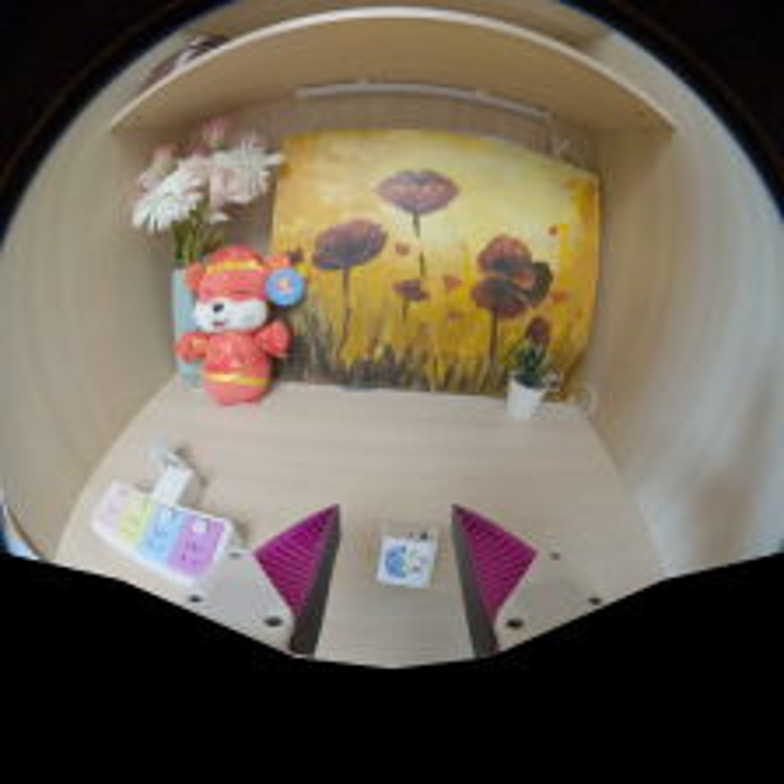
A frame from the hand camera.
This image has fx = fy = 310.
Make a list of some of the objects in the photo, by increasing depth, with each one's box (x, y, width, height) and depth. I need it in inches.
pink and white flower: [214, 144, 70, 59], 11.0 in
light blue vase: [172, 270, 31, 118], 14.5 in
red plush toy: [175, 245, 115, 161], 14.8 in
poppy flower painting: [270, 130, 328, 269], 15.4 in
small potted plant: [504, 315, 49, 105], 16.8 in

